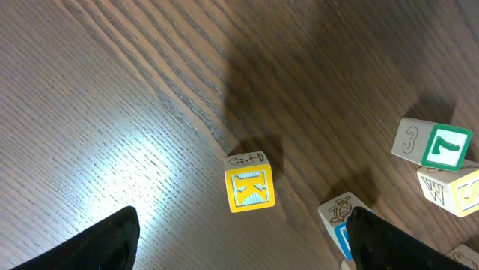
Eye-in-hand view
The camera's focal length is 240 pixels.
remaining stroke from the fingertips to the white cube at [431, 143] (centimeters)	7.1
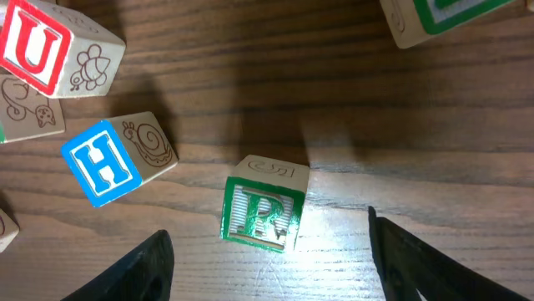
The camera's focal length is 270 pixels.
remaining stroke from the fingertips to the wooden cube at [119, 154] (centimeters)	2.6
